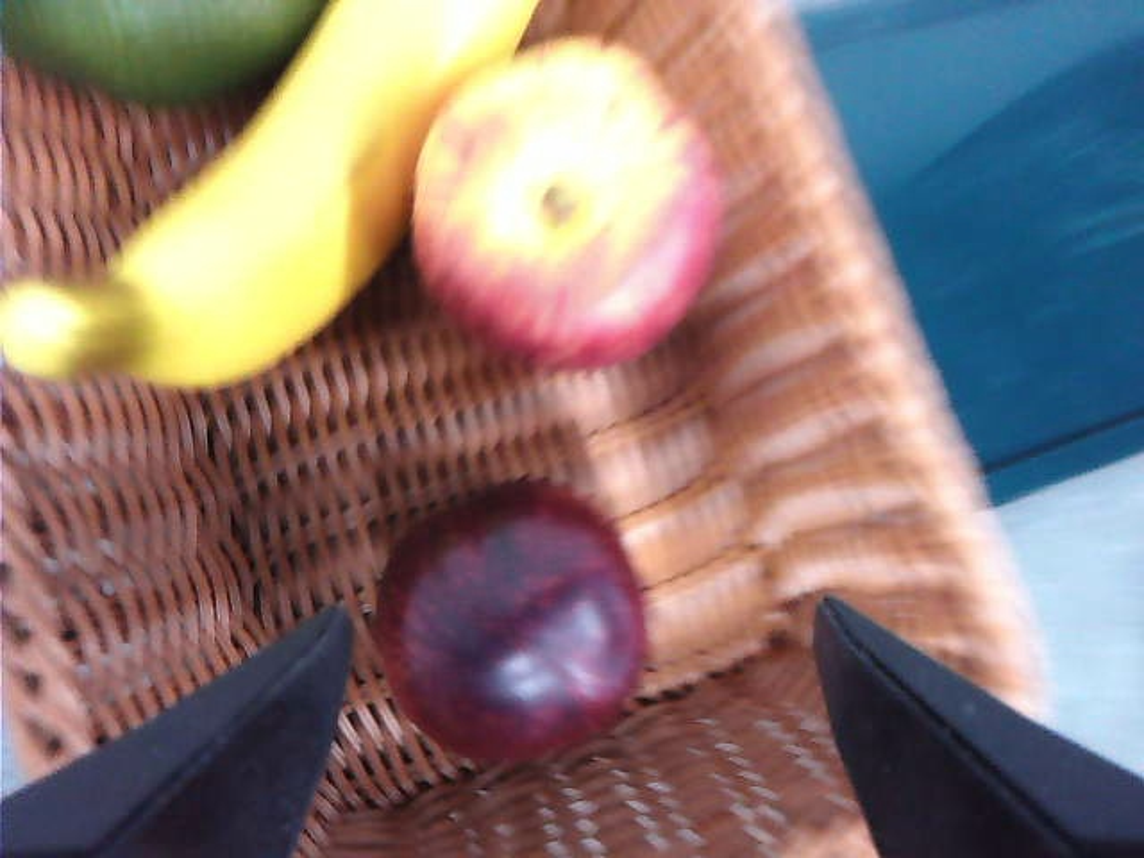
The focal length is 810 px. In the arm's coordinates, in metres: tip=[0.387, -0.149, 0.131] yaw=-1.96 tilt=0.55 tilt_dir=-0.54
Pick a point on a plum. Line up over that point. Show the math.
Plum: at (512, 617)
Spot straight below the gripper: (575, 615)
Offset right in the image ≈ -0.013 m
Offset up in the image ≈ -0.001 m
Image right, in the arm's axes = (cos(yaw), sin(yaw)) = (cos(-1.96), sin(-1.96)) = (-0.379, -0.925)
Image up, in the arm's axes = (-sin(yaw), cos(yaw)) = (0.925, -0.379)
Move = offset right * image right + offset up * image up = -0.013 * (-0.379, -0.925) + (-0.001) * (0.925, -0.379) = (0.004, 0.012) m
New position = tip + move = (0.387, -0.149) + (0.004, 0.012) = (0.391, -0.137) m
Length of the move = sqrt(0.004^2 + 0.012^2) = 0.013 m
Lined up before the move (within 0.02 m)? 0.013 < 0.02, so yes
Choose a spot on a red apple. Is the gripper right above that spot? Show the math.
Red apple: at (563, 199)
Spot straight below the gripper: (575, 615)
Offset right in the image ≈ -0.003 m
Offset up in the image ≈ 0.081 m
Image right, in the arm's axes = (cos(yaw), sin(yaw)) = (cos(-1.96), sin(-1.96)) = (-0.379, -0.925)
Image up, in the arm's axes = (-sin(yaw), cos(yaw)) = (0.925, -0.379)
Move = offset right * image right + offset up * image up = -0.003 * (-0.379, -0.925) + 0.081 * (0.925, -0.379) = (0.076, -0.028) m
New position = tip + move = (0.387, -0.149) + (0.076, -0.028) = (0.463, -0.177) m
Length of the move = sqrt(0.076^2 + (-0.028)^2) = 0.081 m
Lined up (within 0.02 m)? 0.081 >= 0.02, so no
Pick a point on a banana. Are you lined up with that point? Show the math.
Banana: at (270, 233)
Spot straight below the gripper: (575, 615)
Offset right in the image ≈ -0.062 m
Offset up in the image ≈ 0.077 m
Image right, in the arm's axes = (cos(yaw), sin(yaw)) = (cos(-1.96), sin(-1.96)) = (-0.379, -0.925)
Image up, in the arm's axes = (-sin(yaw), cos(yaw)) = (0.925, -0.379)
Move = offset right * image right + offset up * image up = -0.062 * (-0.379, -0.925) + 0.077 * (0.925, -0.379) = (0.095, 0.028) m
New position = tip + move = (0.387, -0.149) + (0.095, 0.028) = (0.482, -0.121) m
Length of the move = sqrt(0.095^2 + 0.028^2) = 0.099 m
Lined up (within 0.02 m)? 0.099 >= 0.02, so no
